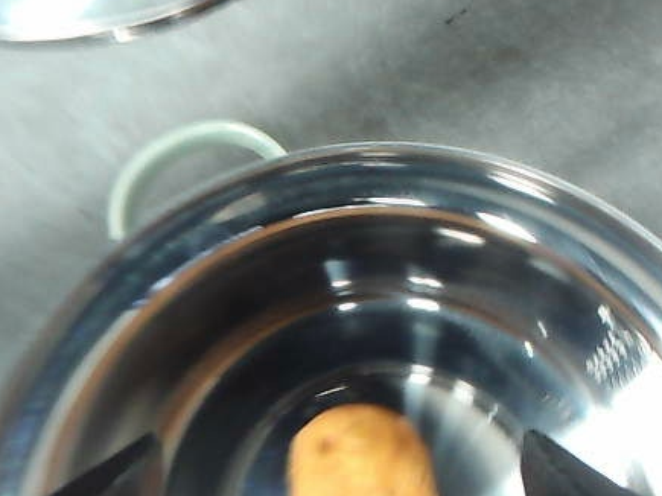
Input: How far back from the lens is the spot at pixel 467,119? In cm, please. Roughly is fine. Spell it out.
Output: Thirty-eight centimetres
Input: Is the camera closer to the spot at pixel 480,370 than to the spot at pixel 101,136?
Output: Yes
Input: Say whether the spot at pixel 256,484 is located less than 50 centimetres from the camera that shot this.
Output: Yes
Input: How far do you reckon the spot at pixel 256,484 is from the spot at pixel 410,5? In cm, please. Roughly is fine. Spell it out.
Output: Twenty-nine centimetres
